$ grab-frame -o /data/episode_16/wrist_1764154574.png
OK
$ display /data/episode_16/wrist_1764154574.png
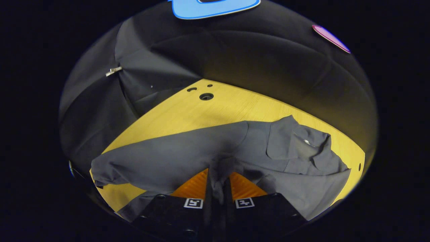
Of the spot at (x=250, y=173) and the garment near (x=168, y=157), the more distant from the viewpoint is the garment near (x=168, y=157).
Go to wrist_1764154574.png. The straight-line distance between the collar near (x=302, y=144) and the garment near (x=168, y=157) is 33.5 cm.
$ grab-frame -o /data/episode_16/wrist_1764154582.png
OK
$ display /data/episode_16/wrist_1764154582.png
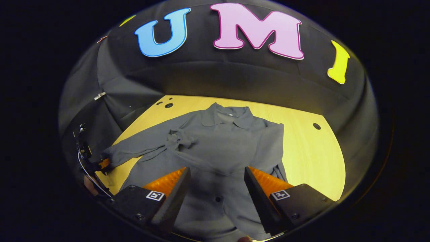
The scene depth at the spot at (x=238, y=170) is 27.3 cm.
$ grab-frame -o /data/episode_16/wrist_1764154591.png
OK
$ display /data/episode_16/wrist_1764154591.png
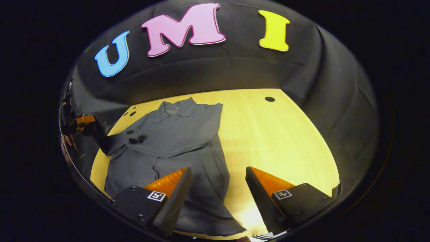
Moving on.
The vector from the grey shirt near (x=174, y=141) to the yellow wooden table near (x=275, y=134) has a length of 34.0 cm.
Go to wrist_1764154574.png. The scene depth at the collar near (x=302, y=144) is 20.9 cm.
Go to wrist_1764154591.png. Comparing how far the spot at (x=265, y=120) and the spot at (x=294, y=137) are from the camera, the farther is the spot at (x=265, y=120).
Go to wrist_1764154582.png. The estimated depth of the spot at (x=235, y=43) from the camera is 28.5 cm.
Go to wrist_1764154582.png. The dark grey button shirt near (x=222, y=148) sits 34.3 cm from the camera.
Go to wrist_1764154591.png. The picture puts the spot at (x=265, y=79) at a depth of 52.3 cm.
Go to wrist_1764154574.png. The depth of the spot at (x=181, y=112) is 35.6 cm.
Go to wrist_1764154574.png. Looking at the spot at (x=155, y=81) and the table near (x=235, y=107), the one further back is the spot at (x=155, y=81).
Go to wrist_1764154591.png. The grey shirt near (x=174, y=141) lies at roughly 34.2 cm from the camera.
